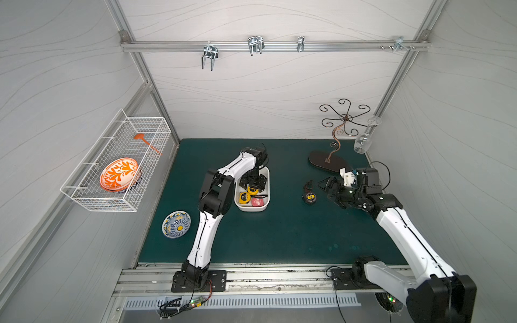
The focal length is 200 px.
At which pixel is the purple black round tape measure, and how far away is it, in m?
(311, 197), 0.944 m
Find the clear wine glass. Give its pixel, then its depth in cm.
(362, 142), 90.5 cm
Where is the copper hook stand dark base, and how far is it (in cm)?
(332, 160), 110.9 cm
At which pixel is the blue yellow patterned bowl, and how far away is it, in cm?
(178, 223), 88.5 cm
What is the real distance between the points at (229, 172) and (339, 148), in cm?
63.0
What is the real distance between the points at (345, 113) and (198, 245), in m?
0.804
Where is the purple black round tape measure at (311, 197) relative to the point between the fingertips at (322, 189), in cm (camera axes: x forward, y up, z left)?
13.8, -5.7, 1.4
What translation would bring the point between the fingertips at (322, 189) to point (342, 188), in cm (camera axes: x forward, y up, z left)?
-9.3, 2.2, -4.4
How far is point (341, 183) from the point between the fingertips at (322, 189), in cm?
10.9
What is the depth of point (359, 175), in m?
0.640
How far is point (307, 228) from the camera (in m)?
0.889
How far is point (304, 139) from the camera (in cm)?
127.0
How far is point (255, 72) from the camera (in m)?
0.939
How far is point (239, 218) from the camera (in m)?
0.924
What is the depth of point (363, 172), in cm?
62.7
